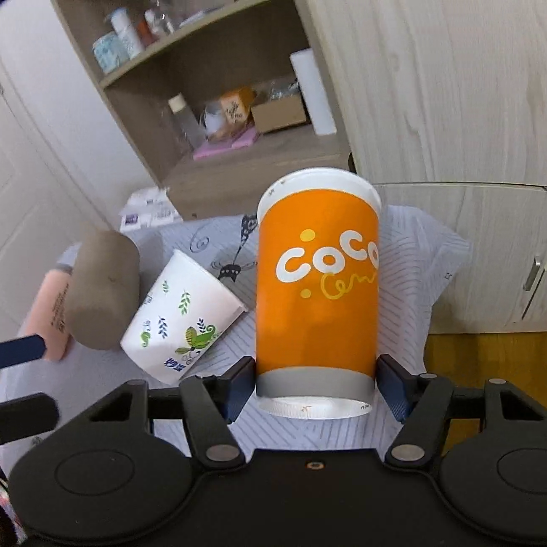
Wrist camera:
To pick up the orange paper cup, how wide is it across (centimeters)? Return JSON.
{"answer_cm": 5.6}
